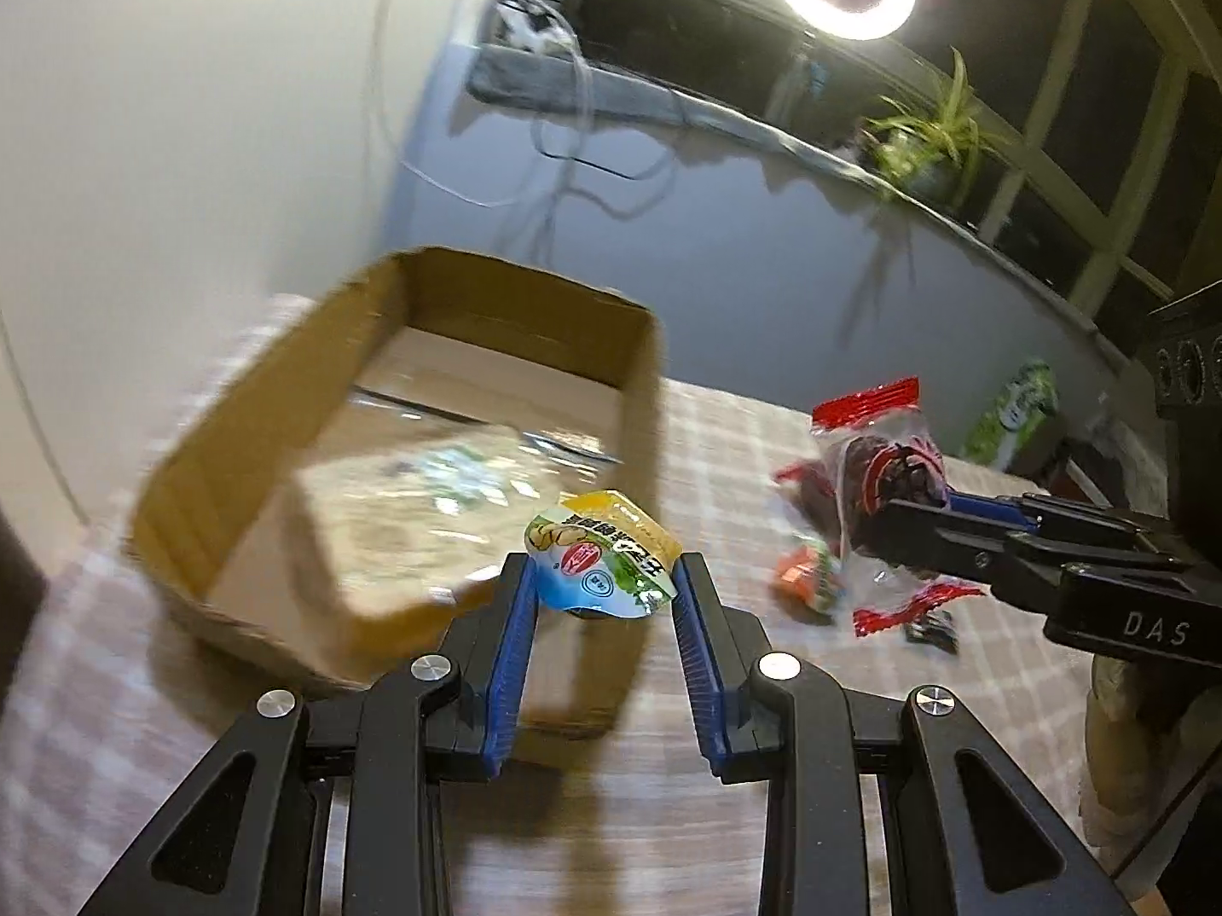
Seen from the camera, does reaching the plant from its left put the hand between the green packet seen at (603, 557) and the plant?
yes
Which side of the green packet seen at (603, 557) is the midpoint between the plant and the green packet seen at (603, 557), left or right?
right
Suppose a radar at the camera lens pinged once. Would the echo off the green packet seen at (603, 557) arrive after the echo off the plant?
no
